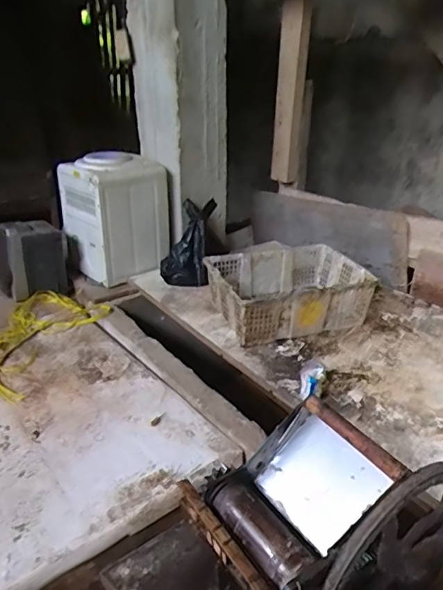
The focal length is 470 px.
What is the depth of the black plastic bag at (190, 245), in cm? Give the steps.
Edge pixels: (189, 199), (178, 286)
True size ~ 32.7 cm
Size in the image = sqrt((189 - 178)**2 + (286 - 199)**2) = 88 px
Distance = focal length * true size / size in the image = 470 * 32.7 / 88 = 174.6 cm
